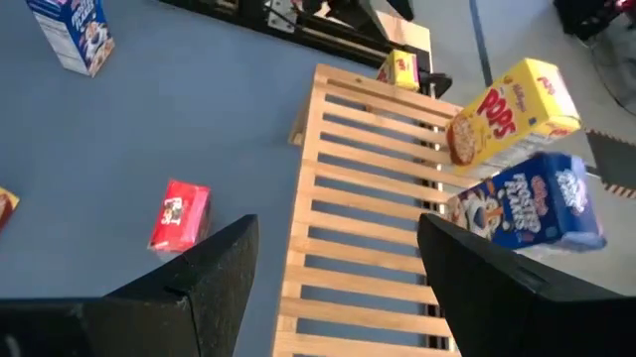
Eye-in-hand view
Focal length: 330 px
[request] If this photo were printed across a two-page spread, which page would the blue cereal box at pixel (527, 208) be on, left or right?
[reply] right
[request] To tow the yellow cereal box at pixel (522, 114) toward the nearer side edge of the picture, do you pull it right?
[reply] yes
